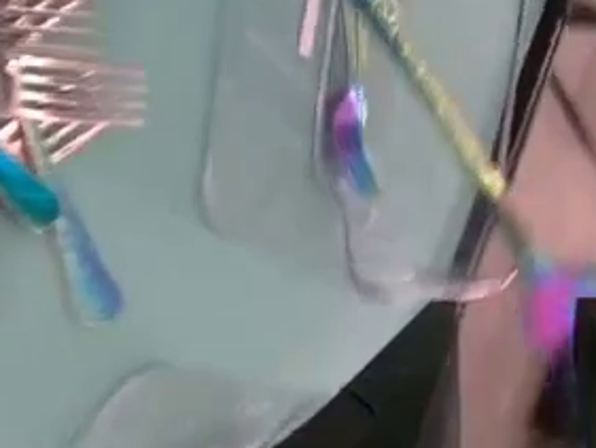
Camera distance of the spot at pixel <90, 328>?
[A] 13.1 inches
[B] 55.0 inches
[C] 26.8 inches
A
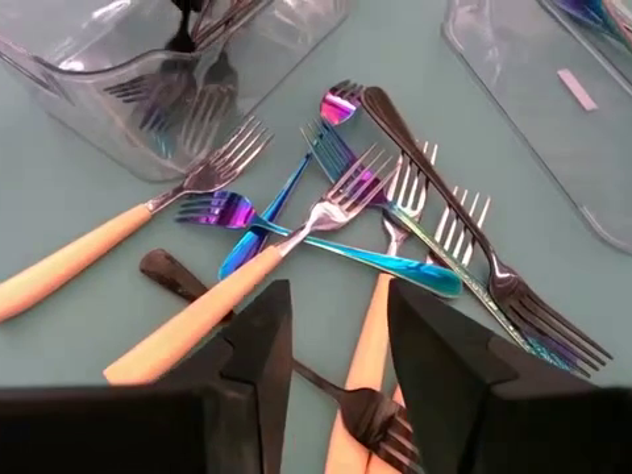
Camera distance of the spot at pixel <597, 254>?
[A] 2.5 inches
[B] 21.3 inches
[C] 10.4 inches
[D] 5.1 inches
C
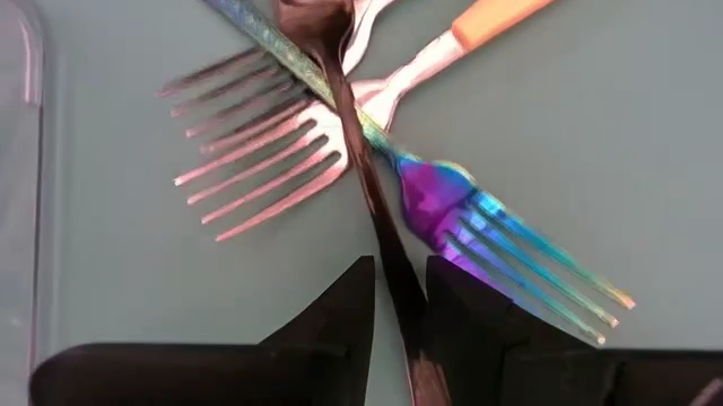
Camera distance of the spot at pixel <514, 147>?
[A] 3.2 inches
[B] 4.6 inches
B
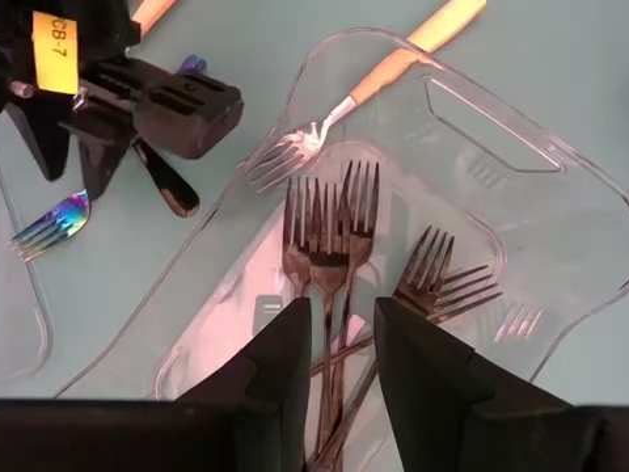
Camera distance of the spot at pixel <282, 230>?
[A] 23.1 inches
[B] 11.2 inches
B
